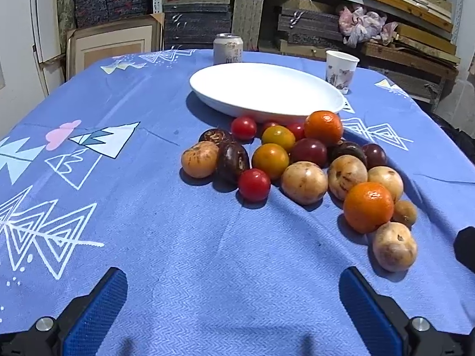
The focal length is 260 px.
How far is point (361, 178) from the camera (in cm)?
22.5
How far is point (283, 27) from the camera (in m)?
1.204
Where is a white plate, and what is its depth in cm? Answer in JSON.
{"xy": [262, 93], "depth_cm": 42.7}
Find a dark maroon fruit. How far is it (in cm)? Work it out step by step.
Pixel: (309, 149)
Opposite edges: (292, 148), (327, 154)
Apparent span = sqrt((327 - 292)**2 + (154 - 148)**2) = 36 px
True span ~ 3.7 cm
Distance = focal length * true span / apparent span = 260 * 3.7 / 36 = 26.7 cm
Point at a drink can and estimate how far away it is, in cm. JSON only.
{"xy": [228, 45], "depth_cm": 47.6}
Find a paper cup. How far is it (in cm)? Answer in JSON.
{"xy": [342, 64], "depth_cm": 44.0}
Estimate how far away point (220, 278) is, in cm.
18.1
